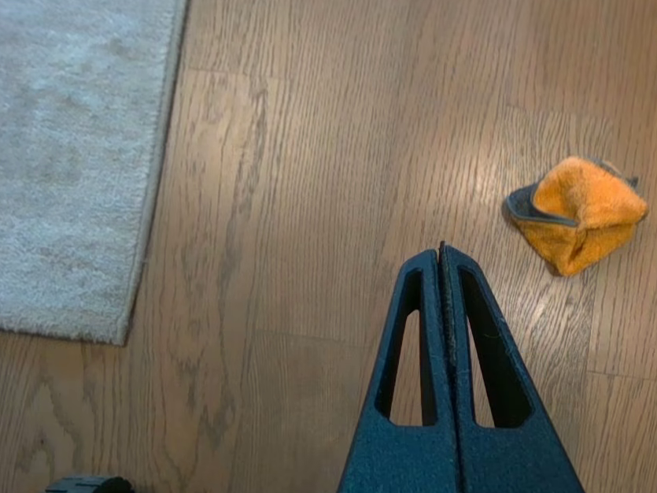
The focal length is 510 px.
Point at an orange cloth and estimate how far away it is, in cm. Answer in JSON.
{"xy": [593, 209], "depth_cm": 51.4}
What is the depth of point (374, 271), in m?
0.583
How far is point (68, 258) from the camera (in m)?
0.585
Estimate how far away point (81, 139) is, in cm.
59.8
